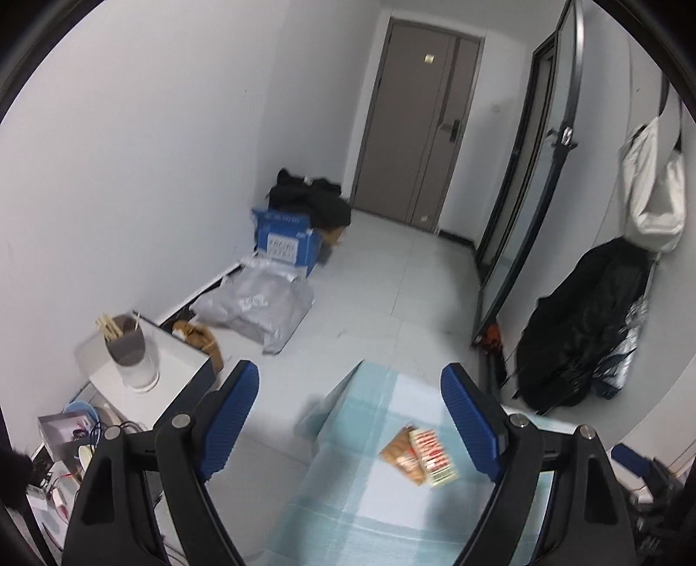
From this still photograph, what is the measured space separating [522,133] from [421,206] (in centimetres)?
110.9

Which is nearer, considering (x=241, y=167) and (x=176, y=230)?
(x=176, y=230)

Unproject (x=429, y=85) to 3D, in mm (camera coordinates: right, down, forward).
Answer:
(680, -1742, 1623)

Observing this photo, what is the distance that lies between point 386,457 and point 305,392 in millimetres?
550

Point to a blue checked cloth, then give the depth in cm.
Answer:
(348,514), 19.4 cm

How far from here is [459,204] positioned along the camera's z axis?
2087 millimetres

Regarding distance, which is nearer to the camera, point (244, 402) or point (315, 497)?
point (244, 402)

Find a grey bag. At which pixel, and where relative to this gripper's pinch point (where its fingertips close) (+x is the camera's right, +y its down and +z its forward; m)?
[256,305], offset (-0.296, -0.006, 0.714)

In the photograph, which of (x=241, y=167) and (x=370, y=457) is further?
(x=241, y=167)

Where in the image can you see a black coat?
(582, 322)

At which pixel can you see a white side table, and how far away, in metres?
(174, 379), 0.558 metres

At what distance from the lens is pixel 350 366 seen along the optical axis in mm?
885

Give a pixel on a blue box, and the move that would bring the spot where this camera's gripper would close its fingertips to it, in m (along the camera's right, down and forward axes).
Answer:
(287, 244), offset (-0.269, -0.269, 1.039)

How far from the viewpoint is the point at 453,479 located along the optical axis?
0.766 feet

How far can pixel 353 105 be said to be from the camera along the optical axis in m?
1.73

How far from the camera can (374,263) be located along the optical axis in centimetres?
155.4

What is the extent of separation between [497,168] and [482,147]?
217mm

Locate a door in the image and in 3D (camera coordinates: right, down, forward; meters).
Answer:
(417, 131), at (0.587, -1.382, 1.877)

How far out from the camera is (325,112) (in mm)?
1365

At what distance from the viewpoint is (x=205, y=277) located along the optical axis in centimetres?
91.9

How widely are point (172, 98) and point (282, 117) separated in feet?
2.08

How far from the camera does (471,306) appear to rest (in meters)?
1.37

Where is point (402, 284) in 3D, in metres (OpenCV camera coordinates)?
(0.296, -0.068, 1.420)
